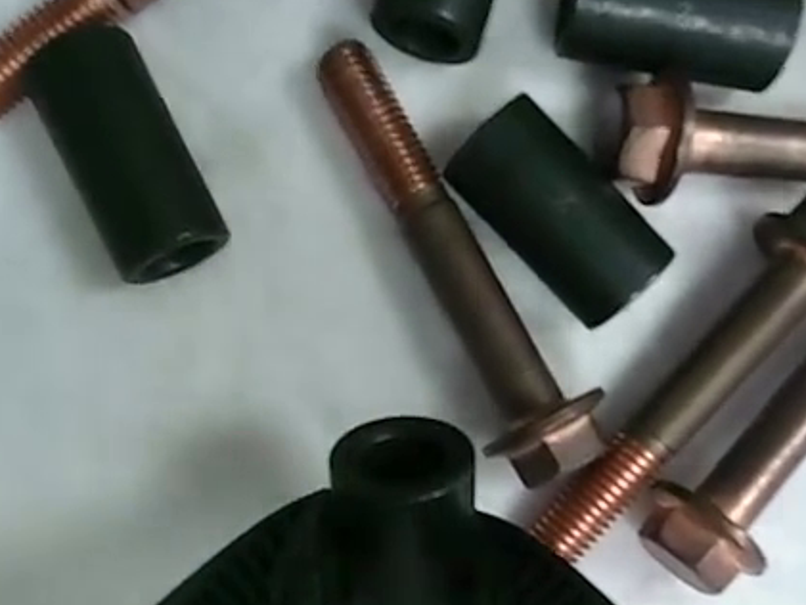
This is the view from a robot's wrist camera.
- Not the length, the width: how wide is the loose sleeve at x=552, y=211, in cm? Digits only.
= 1.7
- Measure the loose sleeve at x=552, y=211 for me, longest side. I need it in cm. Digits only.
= 3.5
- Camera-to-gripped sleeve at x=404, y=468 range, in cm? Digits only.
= 12.5
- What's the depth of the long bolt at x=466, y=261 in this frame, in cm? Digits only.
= 13.9
